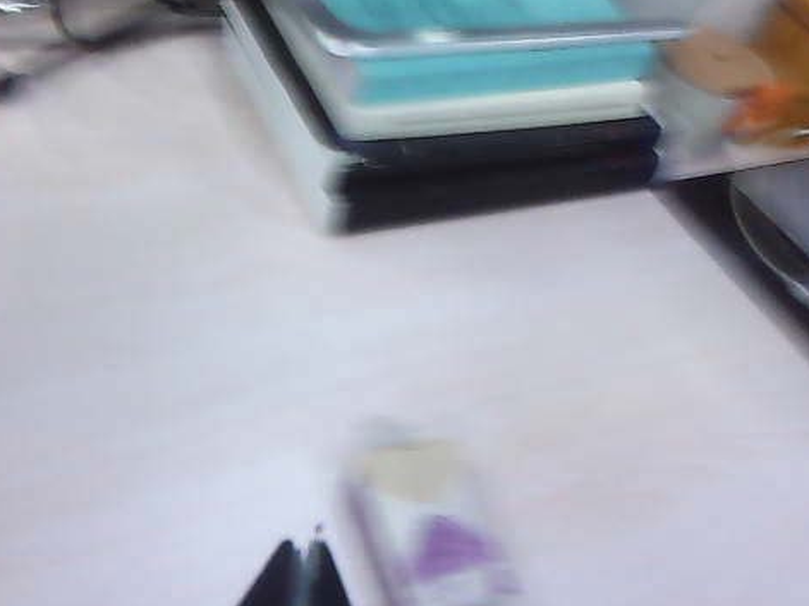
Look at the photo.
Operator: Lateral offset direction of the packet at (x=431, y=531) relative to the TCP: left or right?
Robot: right
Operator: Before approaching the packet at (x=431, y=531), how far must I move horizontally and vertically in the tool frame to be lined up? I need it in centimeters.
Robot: right: 3.1 and down: 19.6
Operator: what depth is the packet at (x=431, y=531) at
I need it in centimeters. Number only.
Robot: 34.8
